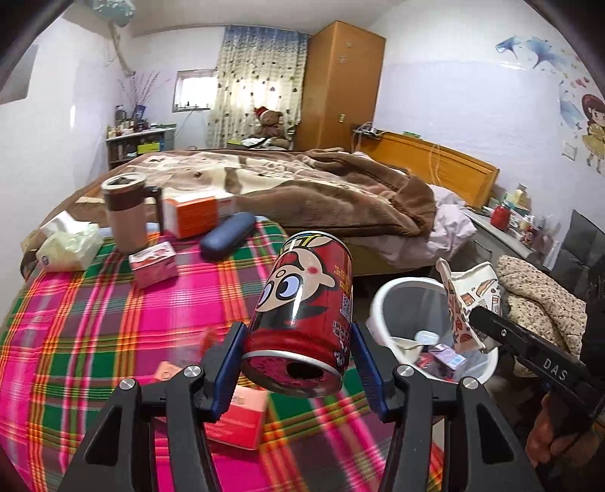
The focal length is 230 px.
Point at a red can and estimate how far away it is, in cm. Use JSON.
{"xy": [297, 349], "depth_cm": 8.9}
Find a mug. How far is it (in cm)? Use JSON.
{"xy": [124, 192], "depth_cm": 28.2}
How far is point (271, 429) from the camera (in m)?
0.171
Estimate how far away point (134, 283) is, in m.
0.289
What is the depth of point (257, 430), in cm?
15.5
